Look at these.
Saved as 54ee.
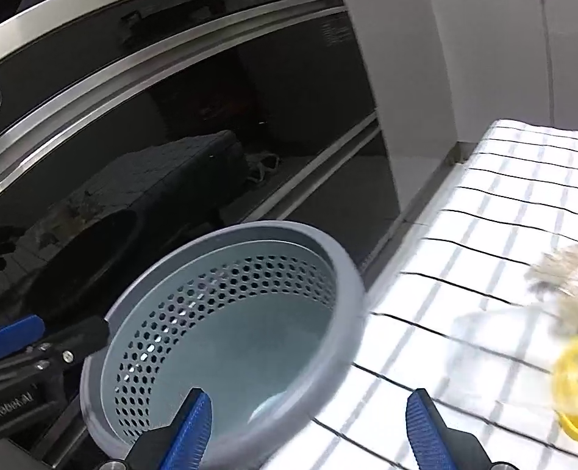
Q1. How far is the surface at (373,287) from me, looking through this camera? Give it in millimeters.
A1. 897 mm

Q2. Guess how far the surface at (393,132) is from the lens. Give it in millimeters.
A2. 871 mm

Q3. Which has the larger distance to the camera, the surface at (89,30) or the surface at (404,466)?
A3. The surface at (89,30)

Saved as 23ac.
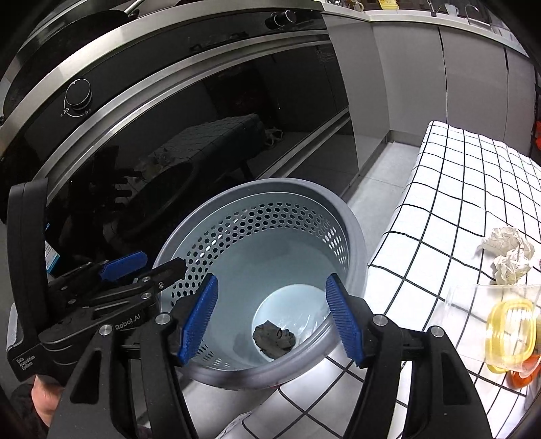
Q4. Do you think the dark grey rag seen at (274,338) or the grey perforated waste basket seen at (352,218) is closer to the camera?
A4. The grey perforated waste basket

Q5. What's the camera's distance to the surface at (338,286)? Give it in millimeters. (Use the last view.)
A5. 103 mm

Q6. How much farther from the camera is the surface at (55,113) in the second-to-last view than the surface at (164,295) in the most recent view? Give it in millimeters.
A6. 100 mm

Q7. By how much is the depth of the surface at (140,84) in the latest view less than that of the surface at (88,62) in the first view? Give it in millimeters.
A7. 151 mm

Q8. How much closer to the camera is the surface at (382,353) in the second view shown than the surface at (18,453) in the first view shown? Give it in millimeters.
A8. 254 mm

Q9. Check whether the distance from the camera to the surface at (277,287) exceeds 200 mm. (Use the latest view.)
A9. Yes

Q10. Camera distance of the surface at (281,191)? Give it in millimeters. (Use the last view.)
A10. 288 mm

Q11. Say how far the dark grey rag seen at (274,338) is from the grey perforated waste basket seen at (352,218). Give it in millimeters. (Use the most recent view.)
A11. 271 mm

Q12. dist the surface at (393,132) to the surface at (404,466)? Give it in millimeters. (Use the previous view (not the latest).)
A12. 821 mm

